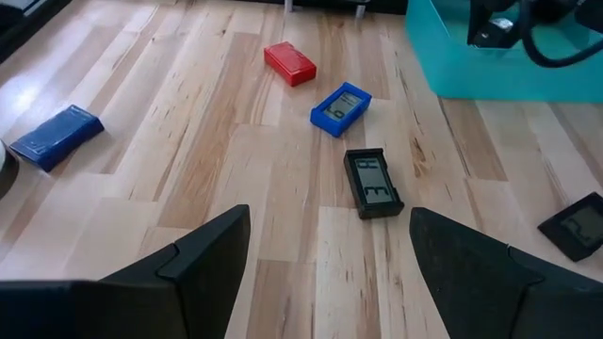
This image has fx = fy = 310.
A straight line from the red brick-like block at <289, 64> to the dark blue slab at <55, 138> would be 235 millimeters long.
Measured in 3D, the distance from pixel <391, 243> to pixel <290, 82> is 205 millimeters.
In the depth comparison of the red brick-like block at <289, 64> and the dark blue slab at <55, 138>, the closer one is the dark blue slab.
